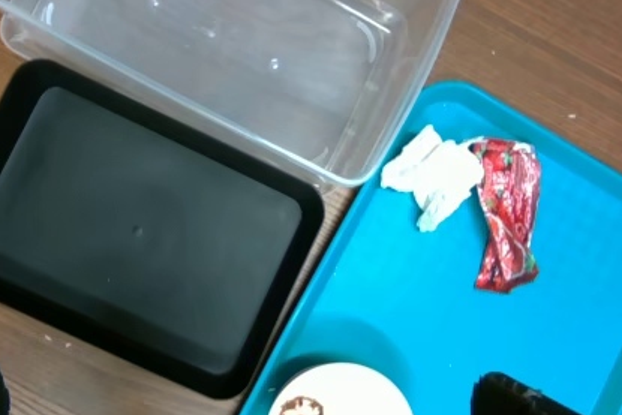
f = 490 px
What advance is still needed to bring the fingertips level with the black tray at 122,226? Looks like 29.7 centimeters.
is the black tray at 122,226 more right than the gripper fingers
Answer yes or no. No
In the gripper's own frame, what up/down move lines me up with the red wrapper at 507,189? For the arm to point straight at the red wrapper at 507,189, its up/down shift in gripper coordinates is 8.9 centimeters down.
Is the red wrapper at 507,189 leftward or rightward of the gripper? For the red wrapper at 507,189, it's right.
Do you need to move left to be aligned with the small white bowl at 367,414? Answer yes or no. No
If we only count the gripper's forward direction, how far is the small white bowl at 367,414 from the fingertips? Around 21.8 centimeters to go.
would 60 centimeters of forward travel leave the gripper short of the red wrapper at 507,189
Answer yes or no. No
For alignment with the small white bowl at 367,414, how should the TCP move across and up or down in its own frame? Move the gripper 10.5 centimeters to the right and 24.7 centimeters down.
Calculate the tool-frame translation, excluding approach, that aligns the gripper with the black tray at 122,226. The alignment correction needed for the black tray at 122,226 in the end effector's frame is 10.1 centimeters to the left and 11.4 centimeters down.
